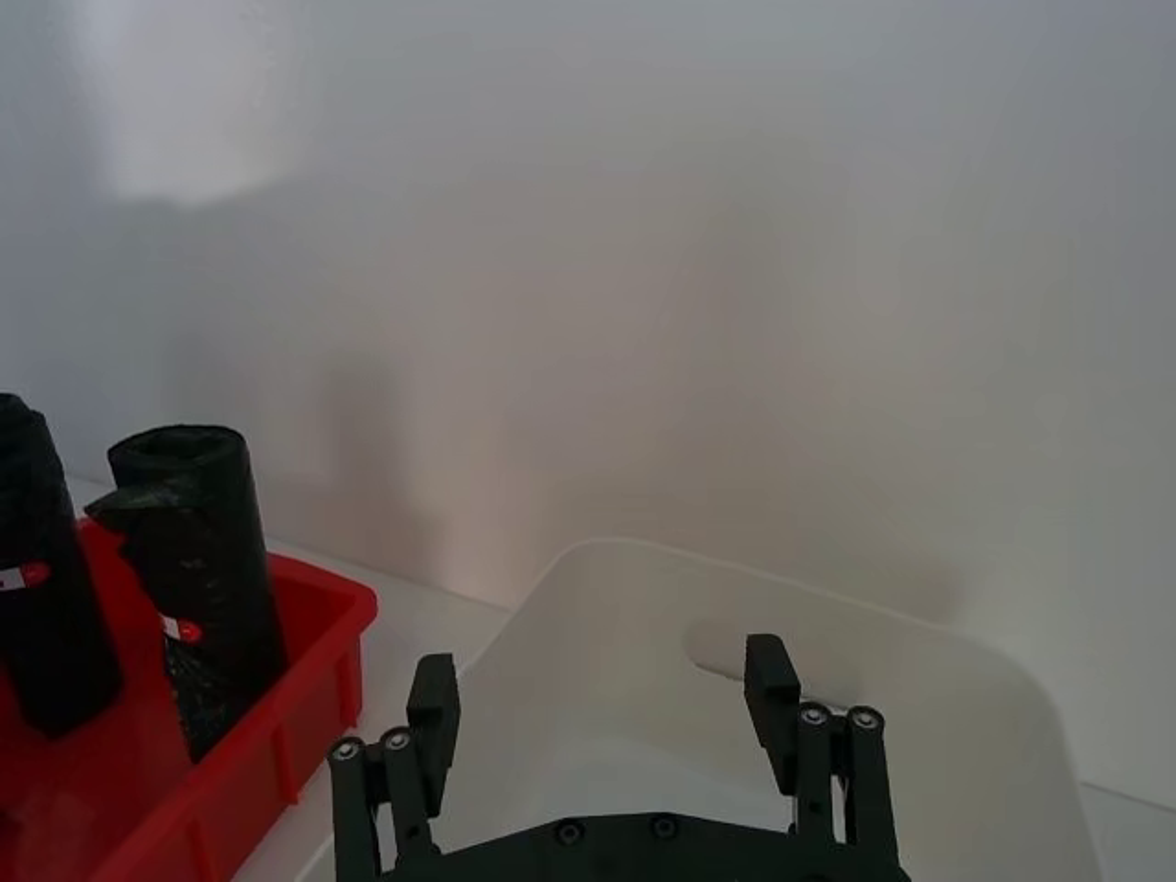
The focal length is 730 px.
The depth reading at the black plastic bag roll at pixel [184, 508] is 10 in.
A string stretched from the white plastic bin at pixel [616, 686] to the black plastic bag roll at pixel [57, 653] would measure 10 in.
